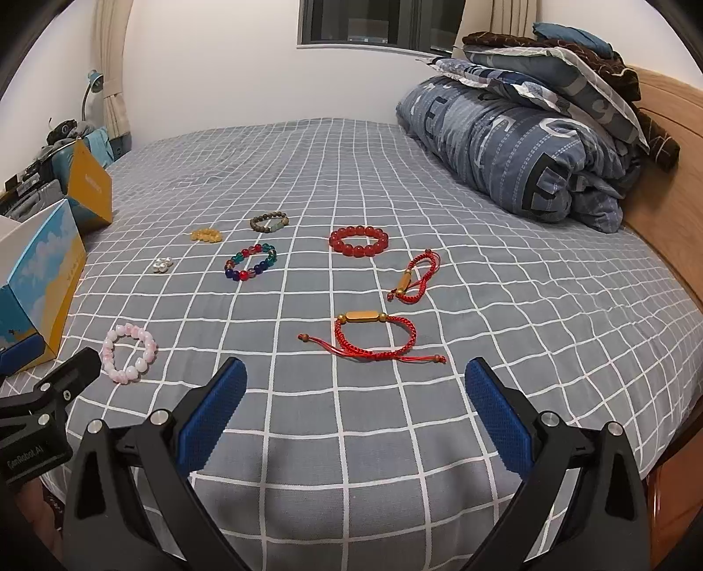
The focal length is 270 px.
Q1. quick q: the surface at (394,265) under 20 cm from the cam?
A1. No

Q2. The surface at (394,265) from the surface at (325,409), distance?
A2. Roughly 190 mm.

